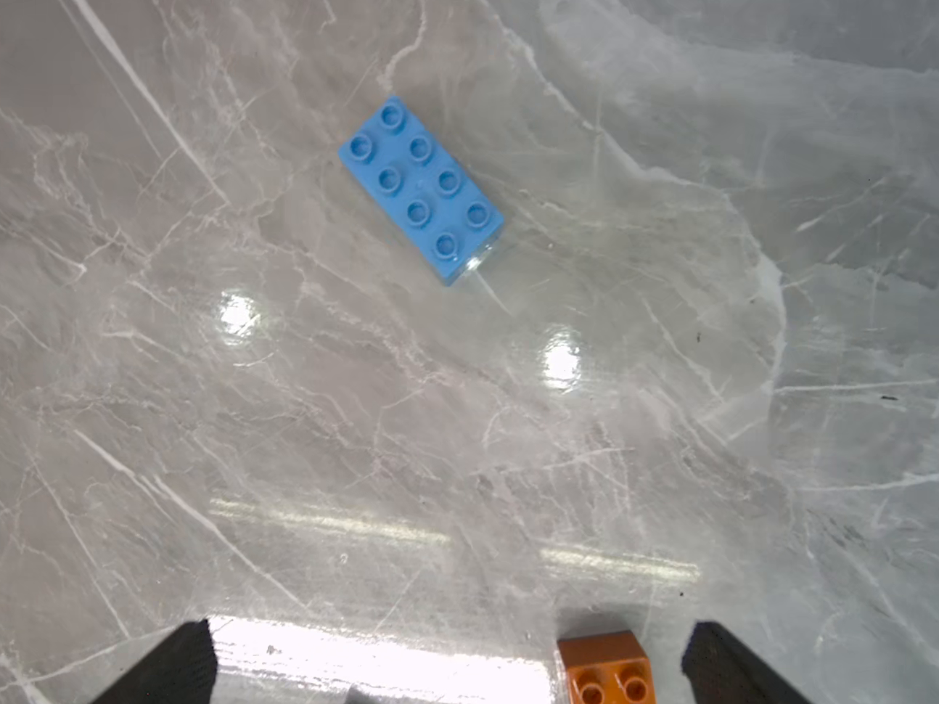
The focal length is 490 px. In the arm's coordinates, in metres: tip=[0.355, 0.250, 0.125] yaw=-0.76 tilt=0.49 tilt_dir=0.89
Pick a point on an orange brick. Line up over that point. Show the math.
Orange brick: at (607, 662)
Going straight down, the gripper lands at: (465, 506)
Gap right in the image: about 0.055 m
Gap up in the image: about -0.052 m
Image right, in the arm's axes = (cos(yaw), sin(yaw)) = (cos(-0.76), sin(-0.76)) = (0.725, -0.689)
Image up, in the arm's axes = (-sin(yaw), cos(yaw)) = (0.689, 0.725)
Move = gap right * image right + gap up * image up = 0.055 * (0.725, -0.689) + (-0.052) * (0.689, 0.725) = (0.004, -0.076) m
New position = tip + move = (0.355, 0.250) + (0.004, -0.076) = (0.359, 0.174) m
Distance to move = sqrt(0.004^2 + (-0.076)^2) = 0.076 m
Lined up before the move (within 0.02 m)? 0.076 >= 0.02, so no
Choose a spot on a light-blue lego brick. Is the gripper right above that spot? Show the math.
Light-blue lego brick: at (414, 178)
Going straight down, the gripper lands at: (465, 506)
Gap right in the image: about -0.020 m
Gap up in the image: about 0.122 m
Image right, in the arm's axes = (cos(yaw), sin(yaw)) = (cos(-0.76), sin(-0.76)) = (0.725, -0.689)
Image up, in the arm's axes = (-sin(yaw), cos(yaw)) = (0.689, 0.725)
Move = gap right * image right + gap up * image up = -0.020 * (0.725, -0.689) + 0.122 * (0.689, 0.725) = (0.070, 0.102) m
New position = tip + move = (0.355, 0.250) + (0.070, 0.102) = (0.425, 0.352) m
Distance to move = sqrt(0.070^2 + 0.102^2) = 0.124 m
Lined up (within 0.02 m)? 0.124 >= 0.02, so no
